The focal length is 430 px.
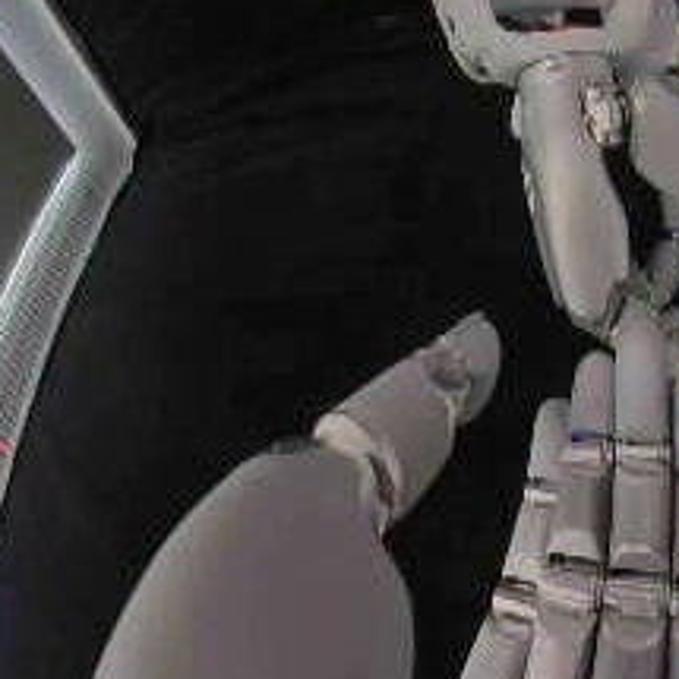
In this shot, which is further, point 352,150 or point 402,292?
point 352,150

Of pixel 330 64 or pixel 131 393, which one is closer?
pixel 131 393

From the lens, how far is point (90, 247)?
1609 mm

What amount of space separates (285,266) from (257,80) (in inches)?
32.72

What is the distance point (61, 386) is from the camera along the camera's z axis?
130.2 cm

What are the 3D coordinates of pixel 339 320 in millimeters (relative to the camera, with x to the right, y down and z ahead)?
(0, -31, 906)

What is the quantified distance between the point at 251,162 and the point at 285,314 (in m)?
0.59

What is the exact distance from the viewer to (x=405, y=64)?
131.2 centimetres

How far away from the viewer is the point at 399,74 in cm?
129.3

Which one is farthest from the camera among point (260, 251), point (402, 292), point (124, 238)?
point (124, 238)

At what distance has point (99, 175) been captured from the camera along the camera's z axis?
64.12 inches

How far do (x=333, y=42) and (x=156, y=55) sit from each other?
67.9 centimetres

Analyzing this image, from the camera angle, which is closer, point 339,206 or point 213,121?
point 339,206

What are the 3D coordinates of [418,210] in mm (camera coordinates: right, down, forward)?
(168, -235, 958)

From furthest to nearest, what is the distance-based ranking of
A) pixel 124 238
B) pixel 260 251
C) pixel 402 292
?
pixel 124 238 > pixel 260 251 > pixel 402 292

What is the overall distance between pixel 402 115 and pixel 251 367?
691 millimetres

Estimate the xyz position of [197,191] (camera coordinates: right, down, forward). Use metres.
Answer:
(-0.477, -0.409, 1.435)

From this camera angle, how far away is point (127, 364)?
1.17 meters

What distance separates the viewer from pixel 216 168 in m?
1.45

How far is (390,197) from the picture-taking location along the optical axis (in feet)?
3.36

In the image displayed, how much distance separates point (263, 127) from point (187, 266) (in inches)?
18.98

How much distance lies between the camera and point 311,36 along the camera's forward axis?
1432mm

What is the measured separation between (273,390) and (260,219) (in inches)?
18.44
